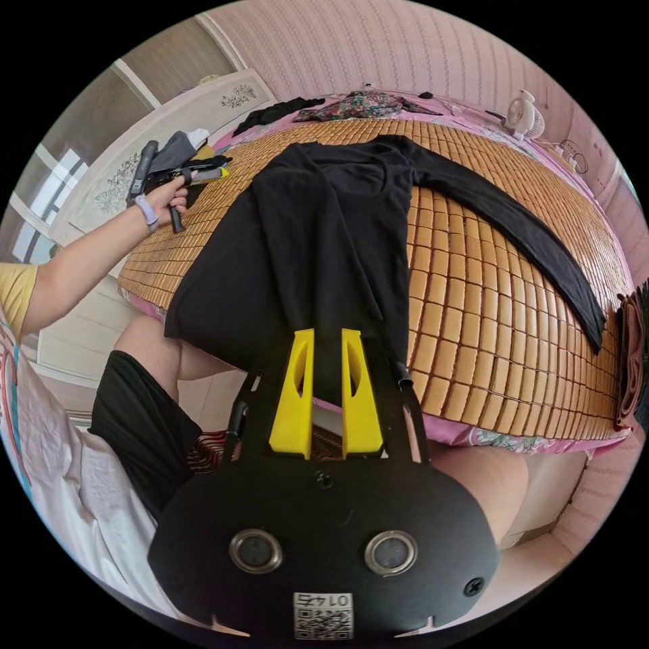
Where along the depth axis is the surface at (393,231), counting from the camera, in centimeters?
around 21.2 centimeters
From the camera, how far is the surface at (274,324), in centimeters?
around 22.3 centimeters
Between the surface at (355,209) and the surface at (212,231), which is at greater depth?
the surface at (212,231)
